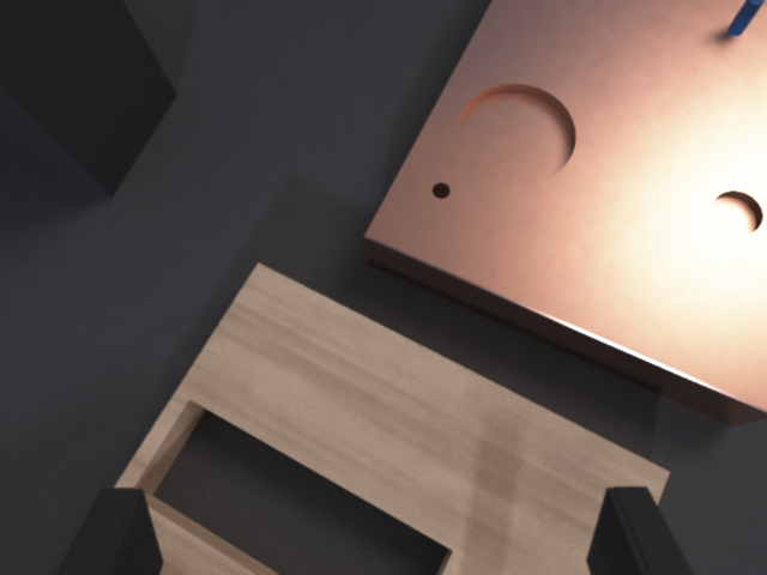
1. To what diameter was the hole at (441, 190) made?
0.2 in
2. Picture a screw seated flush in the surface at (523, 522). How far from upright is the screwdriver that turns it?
0 degrees
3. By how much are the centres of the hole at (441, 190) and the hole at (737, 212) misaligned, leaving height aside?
3.4 in
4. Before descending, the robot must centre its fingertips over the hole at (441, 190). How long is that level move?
3.7 in
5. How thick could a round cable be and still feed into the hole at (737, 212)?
0.6 in
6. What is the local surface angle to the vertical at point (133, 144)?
0 degrees
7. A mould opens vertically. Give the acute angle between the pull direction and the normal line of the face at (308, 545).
0 degrees
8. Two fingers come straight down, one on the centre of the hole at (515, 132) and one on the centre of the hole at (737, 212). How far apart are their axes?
2.7 in
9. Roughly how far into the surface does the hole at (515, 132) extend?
0.2 in
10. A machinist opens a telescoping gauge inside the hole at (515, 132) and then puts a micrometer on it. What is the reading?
1.5 in
